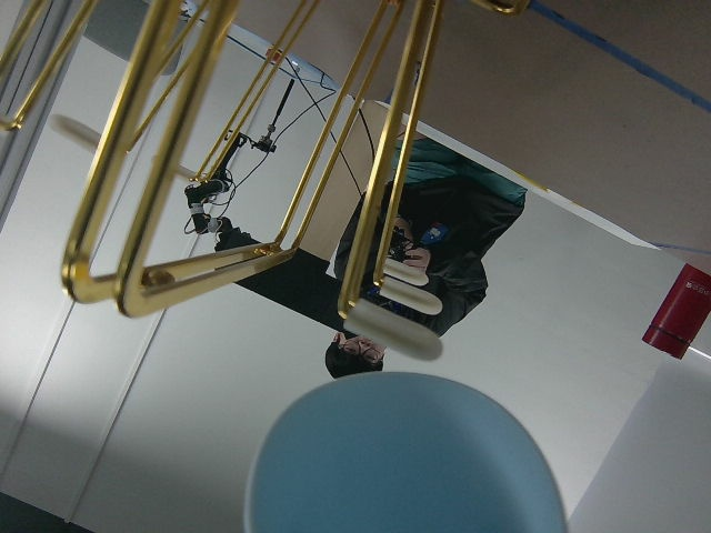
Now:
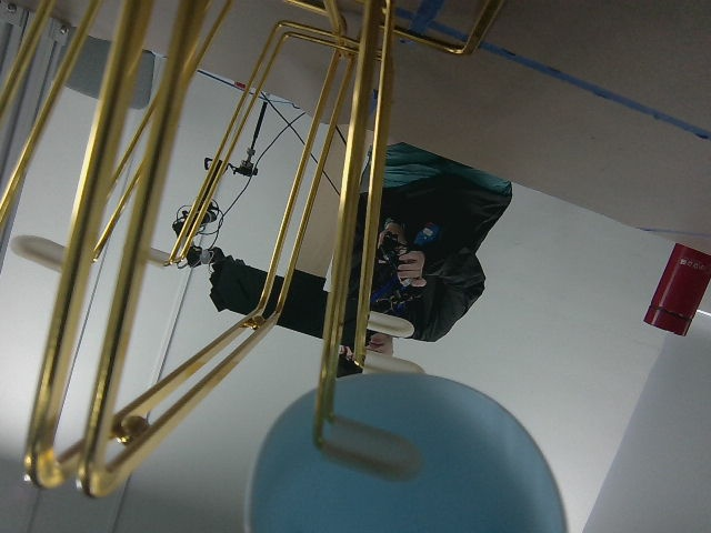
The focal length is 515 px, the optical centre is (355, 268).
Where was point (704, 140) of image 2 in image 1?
out of view
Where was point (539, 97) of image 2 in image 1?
[578, 72]
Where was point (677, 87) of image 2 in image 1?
out of view
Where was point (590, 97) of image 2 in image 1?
[631, 74]
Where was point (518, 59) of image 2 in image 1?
[565, 24]
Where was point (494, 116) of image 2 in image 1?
[528, 94]
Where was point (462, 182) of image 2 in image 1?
[477, 186]
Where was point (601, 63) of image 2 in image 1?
[649, 33]
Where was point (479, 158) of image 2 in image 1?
[503, 148]
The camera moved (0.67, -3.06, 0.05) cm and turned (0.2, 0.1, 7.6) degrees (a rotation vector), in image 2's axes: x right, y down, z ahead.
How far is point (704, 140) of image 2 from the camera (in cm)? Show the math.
Match in image 1: out of view, so can't triangulate
Estimated depth ≈ 28.5 cm
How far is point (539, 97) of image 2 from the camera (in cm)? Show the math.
Match in image 1: (578, 72)
Lens distortion: small
Without the rotation = (578, 72) rotated by (-0.2, -0.1, -7.6) degrees = (549, 47)
Shift in y = 47 − 97 = -50 px
Pixels from centre = 47 − 268 = -221 px
Depth = (focal length × move down − pixels from centre × move ahead) ÷ shift = (515 × (-3.06) − (-221) × 0.05) ÷ (-50) = (-1575.9 − (-11.05)) ÷ (-50) = -1564.85 ÷ (-50) = 31.3 cm
